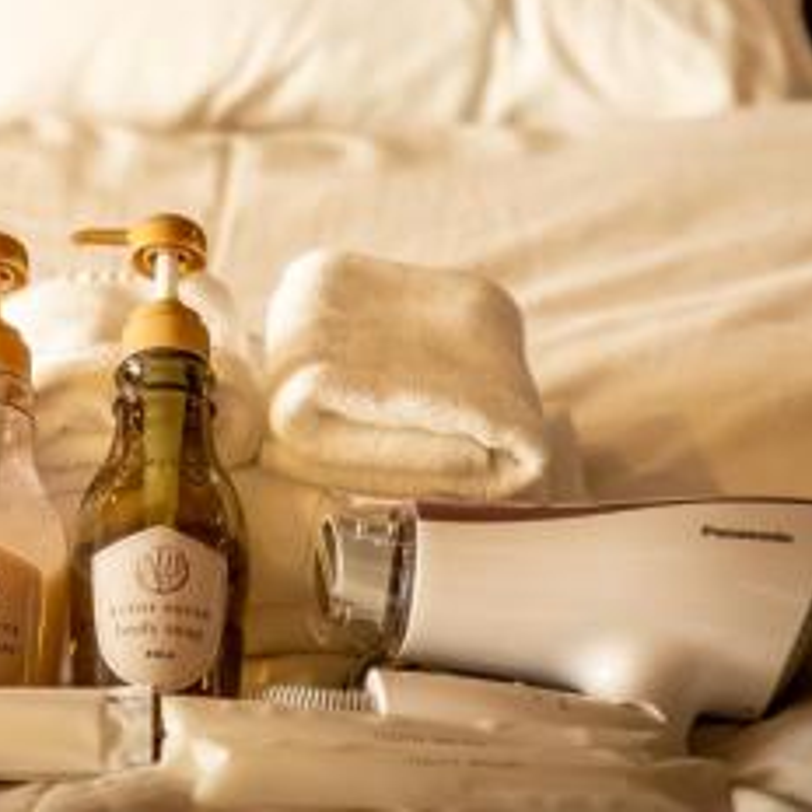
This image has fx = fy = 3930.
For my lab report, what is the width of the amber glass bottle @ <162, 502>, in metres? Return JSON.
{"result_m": 0.07}

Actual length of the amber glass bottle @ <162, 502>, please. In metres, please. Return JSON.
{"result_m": 0.20}

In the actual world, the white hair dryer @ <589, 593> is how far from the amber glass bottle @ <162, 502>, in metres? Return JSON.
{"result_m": 0.19}

